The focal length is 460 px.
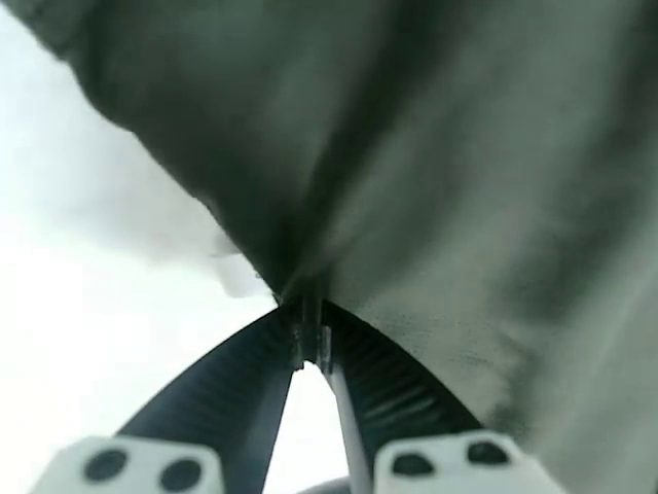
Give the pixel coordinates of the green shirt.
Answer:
[451,175]

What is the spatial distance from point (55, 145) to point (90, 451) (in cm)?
7.5

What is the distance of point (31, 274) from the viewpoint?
0.432 feet

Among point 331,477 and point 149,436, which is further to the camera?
point 331,477

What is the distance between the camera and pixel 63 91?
0.106 m

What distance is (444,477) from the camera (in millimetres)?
71

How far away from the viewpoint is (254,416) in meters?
0.089

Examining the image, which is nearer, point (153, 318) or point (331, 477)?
point (153, 318)

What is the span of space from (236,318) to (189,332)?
0.050 ft

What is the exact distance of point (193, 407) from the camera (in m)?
0.089

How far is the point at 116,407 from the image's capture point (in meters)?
0.159

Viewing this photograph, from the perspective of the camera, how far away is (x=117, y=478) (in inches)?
2.71

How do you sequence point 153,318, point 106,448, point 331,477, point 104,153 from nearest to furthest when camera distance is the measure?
point 106,448
point 104,153
point 153,318
point 331,477

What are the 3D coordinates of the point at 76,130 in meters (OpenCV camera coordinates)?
(-0.063, -0.028, 0.111)

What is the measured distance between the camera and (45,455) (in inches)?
6.88

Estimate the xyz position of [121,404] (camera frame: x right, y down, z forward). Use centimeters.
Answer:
(-7.4, 5.4, 15.8)
